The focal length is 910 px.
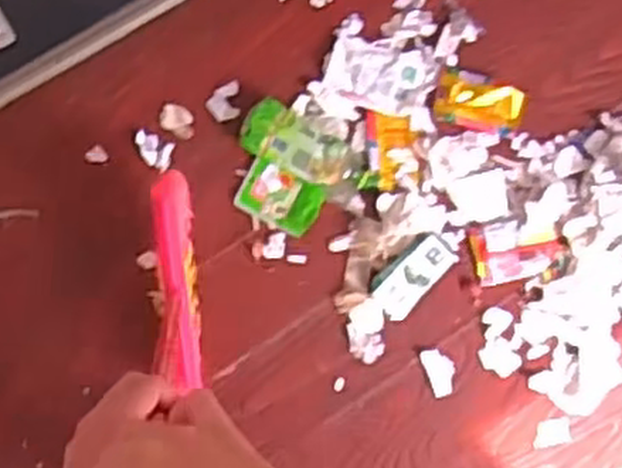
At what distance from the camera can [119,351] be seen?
1375 mm

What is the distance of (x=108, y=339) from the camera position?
137.5 cm

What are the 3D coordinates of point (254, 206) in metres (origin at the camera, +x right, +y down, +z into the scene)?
(-0.088, -0.043, 1.407)

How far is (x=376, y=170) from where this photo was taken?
144.0 cm

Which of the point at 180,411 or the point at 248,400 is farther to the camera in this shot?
the point at 248,400

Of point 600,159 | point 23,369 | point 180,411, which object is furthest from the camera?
point 600,159

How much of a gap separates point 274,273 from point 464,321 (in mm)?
299

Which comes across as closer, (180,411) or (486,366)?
(180,411)

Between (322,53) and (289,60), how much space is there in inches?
2.15

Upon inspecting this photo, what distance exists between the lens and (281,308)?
139.9cm

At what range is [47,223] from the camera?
1.364 m

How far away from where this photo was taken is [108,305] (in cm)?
138.0

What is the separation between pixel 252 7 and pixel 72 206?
431mm

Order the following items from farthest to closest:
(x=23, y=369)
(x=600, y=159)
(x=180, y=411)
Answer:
1. (x=600, y=159)
2. (x=23, y=369)
3. (x=180, y=411)

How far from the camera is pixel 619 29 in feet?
5.121

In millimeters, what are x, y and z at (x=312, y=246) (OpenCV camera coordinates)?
(0, 18, 1418)

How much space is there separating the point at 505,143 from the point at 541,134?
2.36 inches

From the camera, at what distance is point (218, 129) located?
1414mm

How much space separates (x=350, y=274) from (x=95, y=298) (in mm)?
392

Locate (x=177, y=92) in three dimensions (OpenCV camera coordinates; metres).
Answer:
(-0.208, -0.221, 1.406)

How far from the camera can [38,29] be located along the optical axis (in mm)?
1399

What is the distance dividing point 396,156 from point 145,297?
448 millimetres
